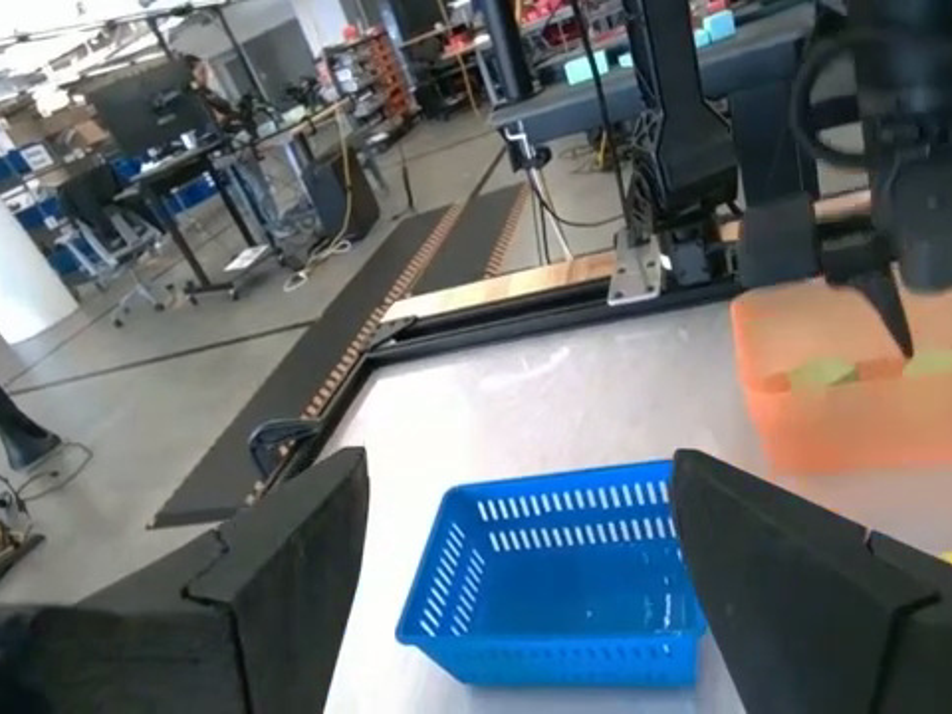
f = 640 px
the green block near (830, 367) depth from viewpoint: 0.415 m
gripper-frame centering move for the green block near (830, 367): Right 0.227 m, down 0.089 m
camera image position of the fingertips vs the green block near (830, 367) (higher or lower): Lower
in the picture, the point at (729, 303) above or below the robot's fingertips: Above
